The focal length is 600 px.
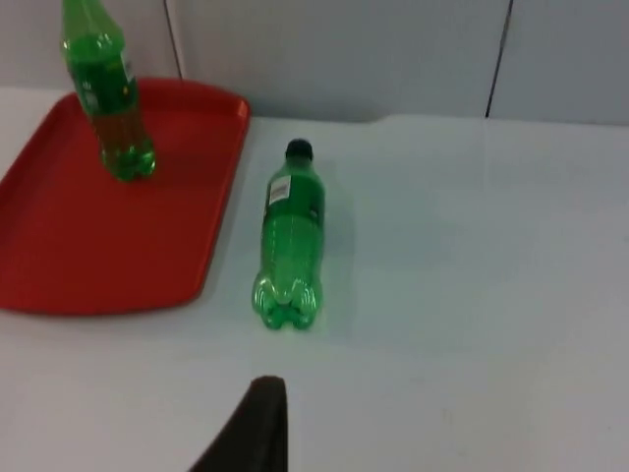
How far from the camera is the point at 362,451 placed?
455mm

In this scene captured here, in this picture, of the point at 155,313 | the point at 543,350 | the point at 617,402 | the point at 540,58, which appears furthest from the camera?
the point at 540,58

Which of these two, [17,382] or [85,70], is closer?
[17,382]

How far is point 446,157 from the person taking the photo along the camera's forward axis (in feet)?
2.287

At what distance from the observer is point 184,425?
0.476 m

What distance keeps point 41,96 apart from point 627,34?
72.9 cm

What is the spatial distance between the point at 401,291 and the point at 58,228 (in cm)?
36.3

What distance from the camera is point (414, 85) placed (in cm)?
73.0

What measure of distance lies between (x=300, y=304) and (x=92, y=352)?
0.188m

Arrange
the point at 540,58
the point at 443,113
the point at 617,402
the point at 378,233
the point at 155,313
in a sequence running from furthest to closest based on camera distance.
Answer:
the point at 443,113 > the point at 540,58 > the point at 378,233 > the point at 155,313 > the point at 617,402

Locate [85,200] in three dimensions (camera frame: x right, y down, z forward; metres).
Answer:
(-0.252, -0.059, 0.665)

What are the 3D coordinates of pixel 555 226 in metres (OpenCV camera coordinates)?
(0.245, -0.027, 0.611)

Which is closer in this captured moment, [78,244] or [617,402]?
[617,402]

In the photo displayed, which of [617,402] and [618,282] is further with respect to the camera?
[618,282]

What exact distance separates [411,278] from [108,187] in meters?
0.355

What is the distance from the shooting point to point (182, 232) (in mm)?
622

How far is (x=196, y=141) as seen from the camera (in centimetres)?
73.4

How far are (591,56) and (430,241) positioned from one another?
28.8 centimetres

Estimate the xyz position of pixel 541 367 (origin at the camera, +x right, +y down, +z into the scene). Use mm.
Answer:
(188, 94, 499)

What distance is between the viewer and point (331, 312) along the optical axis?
547 millimetres

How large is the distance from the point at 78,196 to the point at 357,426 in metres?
0.408

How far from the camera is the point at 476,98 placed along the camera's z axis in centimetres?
73.0

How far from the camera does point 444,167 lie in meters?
0.684
